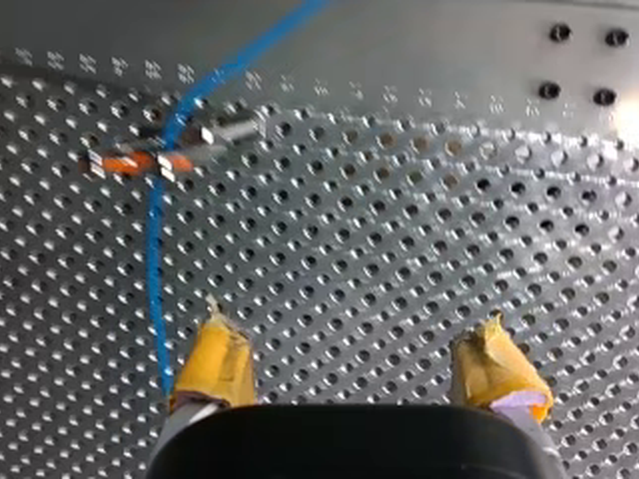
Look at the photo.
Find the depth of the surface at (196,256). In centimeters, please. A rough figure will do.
That's 39 cm.

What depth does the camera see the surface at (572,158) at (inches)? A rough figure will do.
Roughly 13 in.

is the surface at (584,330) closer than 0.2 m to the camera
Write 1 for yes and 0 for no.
0

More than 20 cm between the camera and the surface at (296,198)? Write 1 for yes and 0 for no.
1

